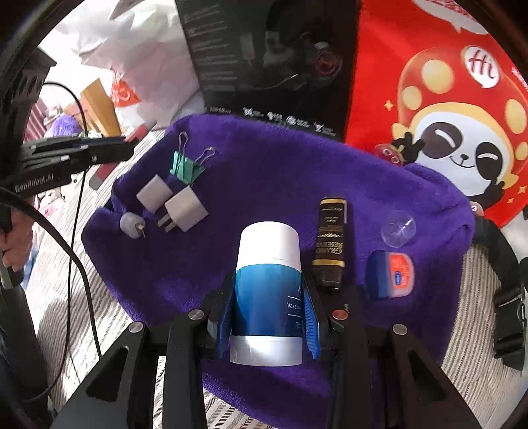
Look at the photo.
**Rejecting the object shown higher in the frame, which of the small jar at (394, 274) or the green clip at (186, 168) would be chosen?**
the small jar

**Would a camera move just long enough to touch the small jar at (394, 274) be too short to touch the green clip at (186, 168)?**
yes

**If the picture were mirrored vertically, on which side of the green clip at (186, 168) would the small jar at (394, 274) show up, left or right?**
right

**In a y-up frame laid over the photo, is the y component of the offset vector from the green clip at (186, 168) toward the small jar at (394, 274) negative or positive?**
negative

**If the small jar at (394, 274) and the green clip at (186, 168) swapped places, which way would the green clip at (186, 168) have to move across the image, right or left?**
right

